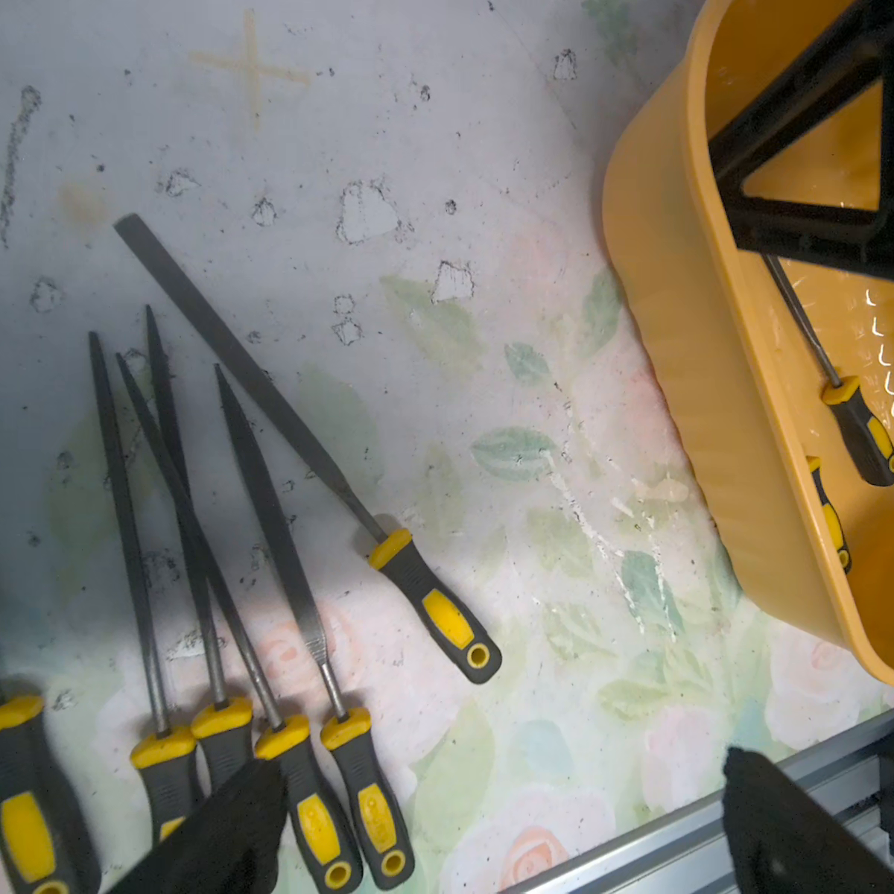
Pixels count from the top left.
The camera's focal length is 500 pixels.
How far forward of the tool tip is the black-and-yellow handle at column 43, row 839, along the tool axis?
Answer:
0.7 inches.
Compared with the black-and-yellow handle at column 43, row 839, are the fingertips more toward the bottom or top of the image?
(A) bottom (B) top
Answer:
B
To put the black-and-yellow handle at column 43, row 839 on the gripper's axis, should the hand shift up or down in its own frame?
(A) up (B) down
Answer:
B
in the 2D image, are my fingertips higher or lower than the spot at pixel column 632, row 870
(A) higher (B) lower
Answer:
A
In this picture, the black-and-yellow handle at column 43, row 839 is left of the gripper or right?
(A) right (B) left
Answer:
B
